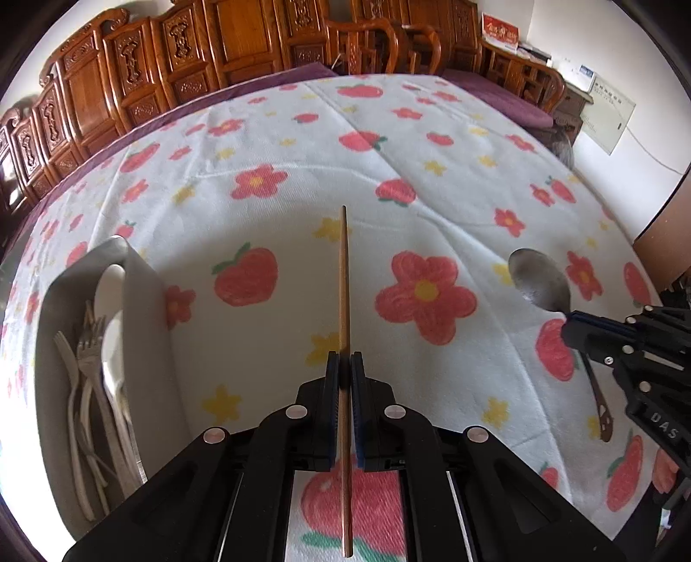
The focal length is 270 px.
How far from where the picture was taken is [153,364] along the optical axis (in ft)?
0.399

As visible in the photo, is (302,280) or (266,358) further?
(302,280)

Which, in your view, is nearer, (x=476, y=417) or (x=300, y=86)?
(x=476, y=417)

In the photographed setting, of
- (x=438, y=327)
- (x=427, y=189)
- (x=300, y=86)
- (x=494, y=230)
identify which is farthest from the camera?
(x=300, y=86)

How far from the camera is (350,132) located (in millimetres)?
273

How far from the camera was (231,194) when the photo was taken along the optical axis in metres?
0.222

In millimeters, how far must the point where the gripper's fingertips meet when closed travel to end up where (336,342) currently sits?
28

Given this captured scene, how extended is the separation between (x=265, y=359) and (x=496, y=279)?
0.567 ft

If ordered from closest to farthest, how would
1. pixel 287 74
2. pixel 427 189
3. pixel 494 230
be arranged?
pixel 494 230, pixel 427 189, pixel 287 74

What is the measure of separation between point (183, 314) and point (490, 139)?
41.4cm

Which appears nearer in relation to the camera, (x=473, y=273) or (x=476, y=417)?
(x=476, y=417)

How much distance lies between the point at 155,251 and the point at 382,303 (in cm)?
20.2

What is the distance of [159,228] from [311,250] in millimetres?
160

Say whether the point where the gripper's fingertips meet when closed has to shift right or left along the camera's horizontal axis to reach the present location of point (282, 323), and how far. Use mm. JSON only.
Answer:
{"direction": "left", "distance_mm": 39}

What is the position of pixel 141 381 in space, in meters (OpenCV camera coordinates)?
(-0.106, 0.045, 0.102)

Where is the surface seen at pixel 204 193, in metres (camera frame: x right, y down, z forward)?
(-0.141, -0.101, 0.226)

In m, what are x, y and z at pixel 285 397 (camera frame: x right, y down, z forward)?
(-0.034, 0.060, 0.142)

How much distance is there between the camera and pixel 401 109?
1.040ft

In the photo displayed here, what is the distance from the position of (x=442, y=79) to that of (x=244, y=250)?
60.5 cm

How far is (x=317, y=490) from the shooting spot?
11.6 centimetres

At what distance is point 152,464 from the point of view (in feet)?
0.254

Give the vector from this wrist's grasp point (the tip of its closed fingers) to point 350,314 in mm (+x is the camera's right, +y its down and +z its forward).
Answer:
(3, -22, 35)

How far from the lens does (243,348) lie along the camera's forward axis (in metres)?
0.155

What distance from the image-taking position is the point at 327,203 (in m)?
0.213

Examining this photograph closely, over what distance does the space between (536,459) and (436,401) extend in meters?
0.090

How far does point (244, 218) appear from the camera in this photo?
0.677 feet

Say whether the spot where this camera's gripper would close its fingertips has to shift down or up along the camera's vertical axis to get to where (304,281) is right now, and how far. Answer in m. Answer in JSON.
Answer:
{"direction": "up", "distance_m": 0.043}
